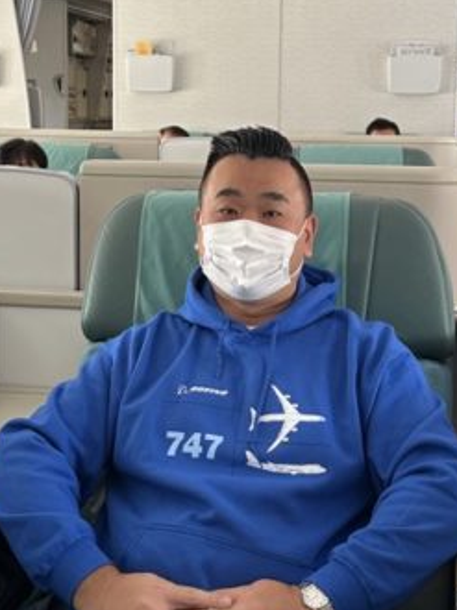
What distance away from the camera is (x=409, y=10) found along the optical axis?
8246mm

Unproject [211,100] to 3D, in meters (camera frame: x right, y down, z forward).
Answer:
(-0.14, -1.78, 8.69)

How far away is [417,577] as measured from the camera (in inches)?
67.5

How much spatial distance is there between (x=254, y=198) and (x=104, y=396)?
494mm

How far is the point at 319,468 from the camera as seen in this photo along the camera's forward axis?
187 cm

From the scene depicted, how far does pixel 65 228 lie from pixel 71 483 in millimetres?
1208

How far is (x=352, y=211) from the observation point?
233 cm

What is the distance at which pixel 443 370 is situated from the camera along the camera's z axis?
7.43 ft

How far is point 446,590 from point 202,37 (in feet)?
24.0

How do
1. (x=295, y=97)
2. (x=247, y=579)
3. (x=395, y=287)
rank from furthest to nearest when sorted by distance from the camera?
(x=295, y=97), (x=395, y=287), (x=247, y=579)

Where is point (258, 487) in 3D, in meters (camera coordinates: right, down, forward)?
(0.05, 0.32, 1.85)

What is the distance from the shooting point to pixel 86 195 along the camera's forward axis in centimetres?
293

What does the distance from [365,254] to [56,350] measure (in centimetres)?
101

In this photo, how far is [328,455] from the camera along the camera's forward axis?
1.88 meters

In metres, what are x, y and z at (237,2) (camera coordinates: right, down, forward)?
(0.08, -2.60, 8.57)

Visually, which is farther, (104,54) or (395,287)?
(104,54)

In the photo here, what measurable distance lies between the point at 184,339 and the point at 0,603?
655 millimetres

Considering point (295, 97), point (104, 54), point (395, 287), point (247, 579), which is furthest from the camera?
point (104, 54)

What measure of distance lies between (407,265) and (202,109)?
667cm

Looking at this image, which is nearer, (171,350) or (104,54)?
(171,350)

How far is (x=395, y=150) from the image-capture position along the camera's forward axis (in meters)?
5.08

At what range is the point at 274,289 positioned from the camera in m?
2.02

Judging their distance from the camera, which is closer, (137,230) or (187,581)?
(187,581)
